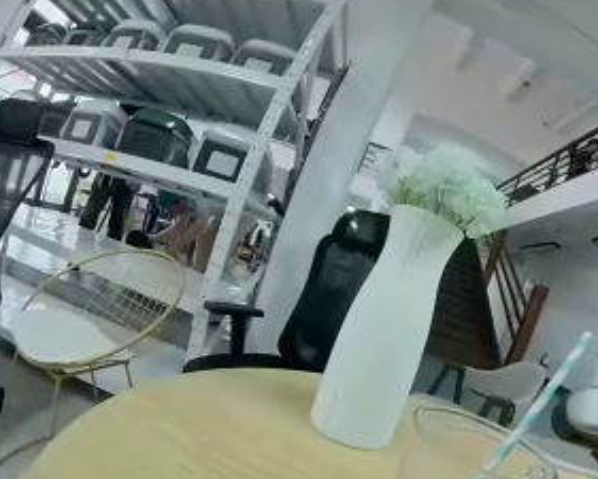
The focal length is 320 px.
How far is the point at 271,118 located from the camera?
1.250m

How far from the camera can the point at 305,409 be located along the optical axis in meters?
0.334

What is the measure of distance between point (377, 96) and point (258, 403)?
1.688 meters

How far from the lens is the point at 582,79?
1.588 meters

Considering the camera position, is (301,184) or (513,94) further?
(513,94)

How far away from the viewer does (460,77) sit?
266.52 inches

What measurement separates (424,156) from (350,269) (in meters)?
1.067

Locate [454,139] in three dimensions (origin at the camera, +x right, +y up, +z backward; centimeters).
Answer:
(327.3, 244.3, -691.9)

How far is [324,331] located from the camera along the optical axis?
128.1 cm

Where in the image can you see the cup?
(484, 441)

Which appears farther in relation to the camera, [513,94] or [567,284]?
[513,94]

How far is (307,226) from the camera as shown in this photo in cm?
164.7

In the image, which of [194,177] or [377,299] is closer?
[377,299]

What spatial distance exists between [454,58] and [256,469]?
860.7 cm

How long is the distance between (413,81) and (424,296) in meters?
7.979

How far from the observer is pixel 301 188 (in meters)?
1.679

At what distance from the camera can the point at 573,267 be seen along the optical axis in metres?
4.089

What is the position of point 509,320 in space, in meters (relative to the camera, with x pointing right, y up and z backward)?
(2.808, -0.988, -3.642)
